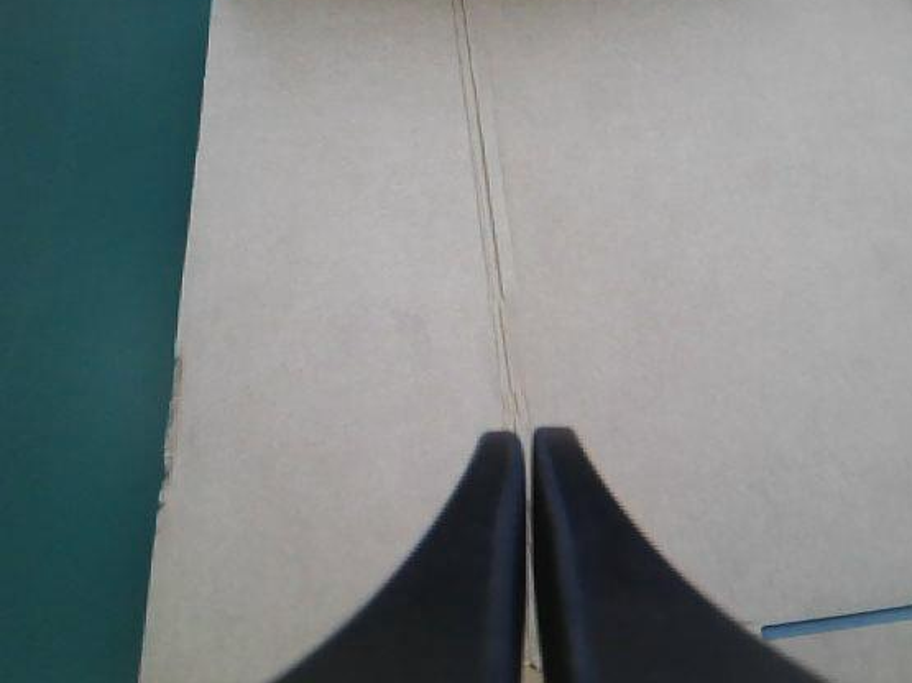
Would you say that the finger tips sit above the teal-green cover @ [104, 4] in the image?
no

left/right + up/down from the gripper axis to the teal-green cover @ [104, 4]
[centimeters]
left: 17.6; up: 5.7

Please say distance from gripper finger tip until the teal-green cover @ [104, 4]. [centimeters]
32.7

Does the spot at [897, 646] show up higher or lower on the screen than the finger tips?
lower

